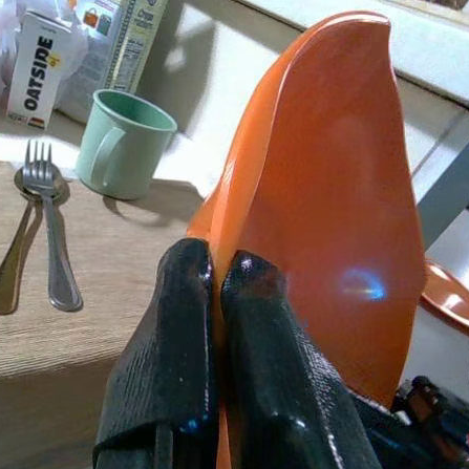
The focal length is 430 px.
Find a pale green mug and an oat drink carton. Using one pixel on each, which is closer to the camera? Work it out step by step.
Pale green mug: at (123, 144), depth ≈ 38.0 cm
Oat drink carton: at (39, 65), depth ≈ 43.5 cm
Depths: 38.0 < 43.5
Closer: pale green mug
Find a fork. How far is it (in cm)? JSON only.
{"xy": [49, 228], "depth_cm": 33.2}
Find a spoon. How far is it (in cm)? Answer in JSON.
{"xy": [18, 249], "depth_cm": 29.9}
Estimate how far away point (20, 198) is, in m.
0.350
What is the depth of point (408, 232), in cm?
23.2
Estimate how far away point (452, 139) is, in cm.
32.8
